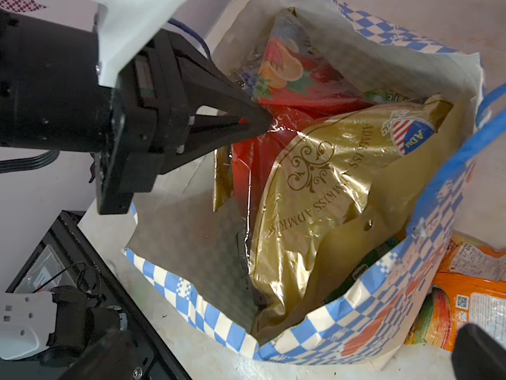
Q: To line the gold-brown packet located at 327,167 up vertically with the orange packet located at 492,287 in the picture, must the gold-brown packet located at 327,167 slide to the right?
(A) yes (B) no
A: A
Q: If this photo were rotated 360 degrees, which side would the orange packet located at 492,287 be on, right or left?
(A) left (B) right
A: B
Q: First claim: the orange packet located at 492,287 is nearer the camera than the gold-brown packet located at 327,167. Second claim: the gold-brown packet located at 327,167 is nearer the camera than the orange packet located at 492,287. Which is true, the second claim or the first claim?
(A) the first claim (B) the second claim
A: B
